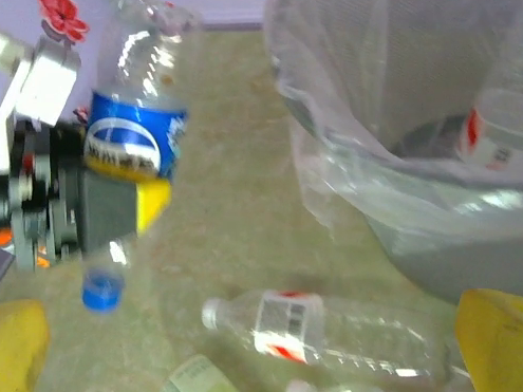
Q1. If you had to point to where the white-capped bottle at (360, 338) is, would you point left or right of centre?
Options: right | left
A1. right

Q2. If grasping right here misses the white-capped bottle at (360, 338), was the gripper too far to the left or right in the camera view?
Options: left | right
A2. left

